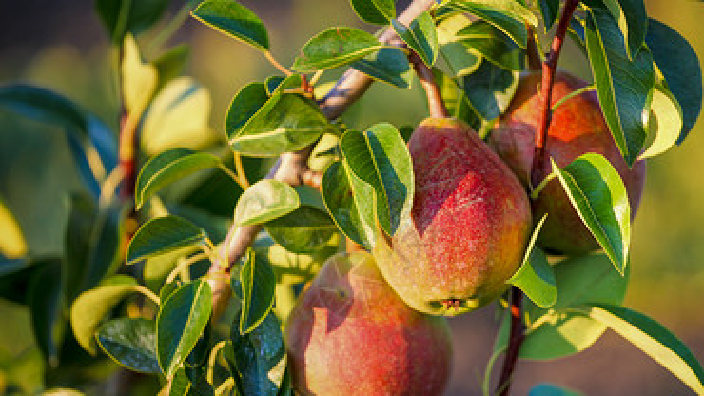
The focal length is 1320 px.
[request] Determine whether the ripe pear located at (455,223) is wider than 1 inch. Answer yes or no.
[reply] Yes.
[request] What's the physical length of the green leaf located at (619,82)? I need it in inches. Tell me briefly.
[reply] Best guess, 2.7 inches.
